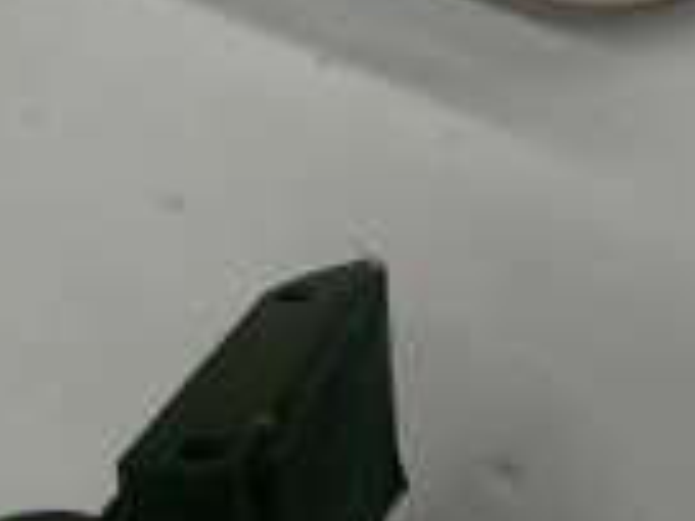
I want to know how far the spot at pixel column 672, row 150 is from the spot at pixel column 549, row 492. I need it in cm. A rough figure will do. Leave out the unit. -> 5
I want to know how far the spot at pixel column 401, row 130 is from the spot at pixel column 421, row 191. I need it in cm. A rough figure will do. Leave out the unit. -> 1
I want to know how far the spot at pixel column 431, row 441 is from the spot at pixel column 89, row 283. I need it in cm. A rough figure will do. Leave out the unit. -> 5
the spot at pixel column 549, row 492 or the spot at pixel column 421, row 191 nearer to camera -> spot at pixel column 549, row 492
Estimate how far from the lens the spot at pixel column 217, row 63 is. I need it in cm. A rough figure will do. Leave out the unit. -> 15
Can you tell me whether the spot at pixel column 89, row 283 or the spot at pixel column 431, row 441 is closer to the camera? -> spot at pixel column 431, row 441
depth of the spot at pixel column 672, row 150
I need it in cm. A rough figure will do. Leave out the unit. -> 13
